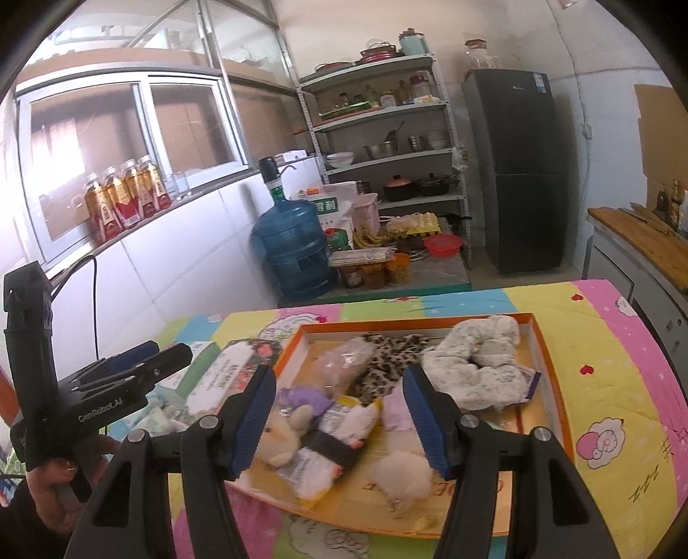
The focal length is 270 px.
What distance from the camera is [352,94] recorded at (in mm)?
1633

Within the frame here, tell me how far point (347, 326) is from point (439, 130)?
2.057m

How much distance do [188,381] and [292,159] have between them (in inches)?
58.23

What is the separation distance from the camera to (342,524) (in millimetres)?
140

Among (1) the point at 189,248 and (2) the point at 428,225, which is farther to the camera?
(2) the point at 428,225

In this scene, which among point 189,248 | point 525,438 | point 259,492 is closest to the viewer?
point 525,438

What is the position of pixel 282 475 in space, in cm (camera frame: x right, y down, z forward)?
(-5.0, 14.9, 18.5)

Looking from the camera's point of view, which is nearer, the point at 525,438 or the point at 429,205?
the point at 525,438

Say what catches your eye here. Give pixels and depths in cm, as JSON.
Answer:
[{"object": "orange-rimmed shallow box", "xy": [412, 324], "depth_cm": 30.2}, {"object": "white floral cloth", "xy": [477, 361], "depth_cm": 19.7}, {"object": "purple dress", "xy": [307, 399], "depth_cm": 23.8}, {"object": "leopard-print scrunchie", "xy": [387, 361], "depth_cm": 26.2}, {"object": "floral tissue box", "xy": [224, 379], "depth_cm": 25.7}]

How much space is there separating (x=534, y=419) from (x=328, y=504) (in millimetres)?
195

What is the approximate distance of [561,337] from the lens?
234 mm

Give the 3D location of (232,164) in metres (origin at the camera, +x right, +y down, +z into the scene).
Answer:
(-0.505, -0.633, 1.034)

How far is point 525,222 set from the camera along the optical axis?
1428 millimetres

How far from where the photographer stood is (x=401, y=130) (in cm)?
173.5

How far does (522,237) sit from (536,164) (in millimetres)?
533

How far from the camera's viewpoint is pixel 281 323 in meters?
0.437

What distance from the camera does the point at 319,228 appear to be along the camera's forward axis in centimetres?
102.6

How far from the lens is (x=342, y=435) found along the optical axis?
199 millimetres
